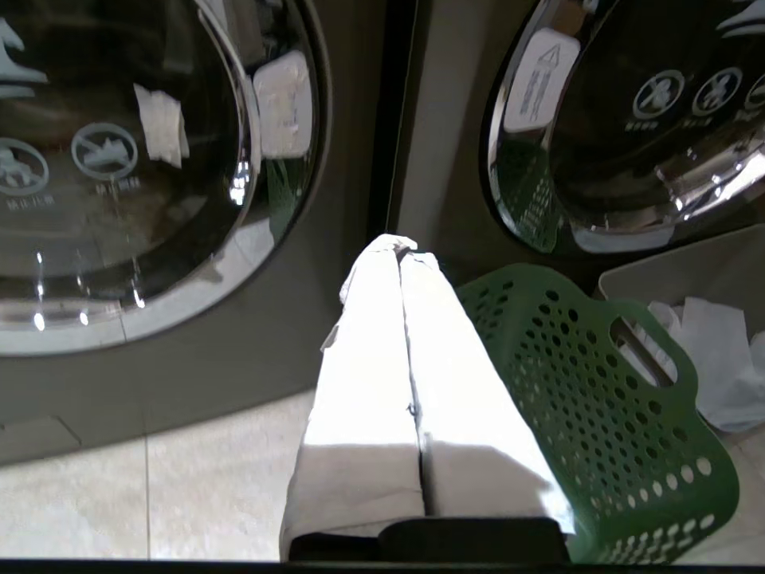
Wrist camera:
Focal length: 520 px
the torn white sticker located at (553, 49) longest visible dimension:
9.3 centimeters
larger camera distance the green perforated plastic laundry basket located at (634, 453) or the torn white sticker located at (553, 49):
The green perforated plastic laundry basket
